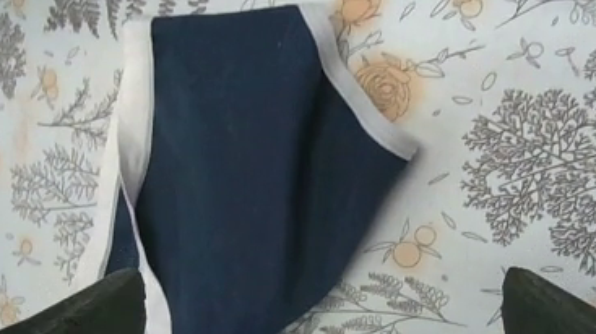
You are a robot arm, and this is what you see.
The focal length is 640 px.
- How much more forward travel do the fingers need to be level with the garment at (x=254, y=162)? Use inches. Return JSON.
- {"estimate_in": 3.8}
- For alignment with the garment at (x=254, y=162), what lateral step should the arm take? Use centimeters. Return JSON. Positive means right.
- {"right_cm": -2.9}
